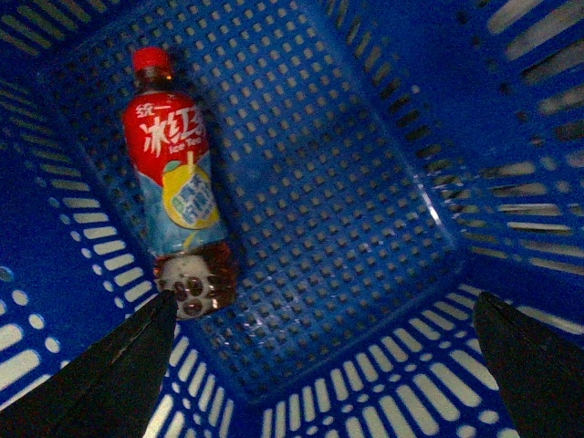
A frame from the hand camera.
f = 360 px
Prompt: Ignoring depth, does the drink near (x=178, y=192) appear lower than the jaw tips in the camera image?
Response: No.

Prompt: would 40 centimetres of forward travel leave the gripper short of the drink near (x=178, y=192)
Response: No.

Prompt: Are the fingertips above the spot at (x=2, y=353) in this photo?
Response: Yes.

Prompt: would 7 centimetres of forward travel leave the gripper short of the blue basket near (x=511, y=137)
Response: Yes.

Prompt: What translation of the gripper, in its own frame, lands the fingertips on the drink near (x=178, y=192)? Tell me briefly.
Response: Go 9.6 centimetres left, 4.9 centimetres down and 17.7 centimetres forward.

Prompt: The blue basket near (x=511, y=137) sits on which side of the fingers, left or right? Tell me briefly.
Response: The blue basket near (x=511, y=137) lies to the gripper's right.

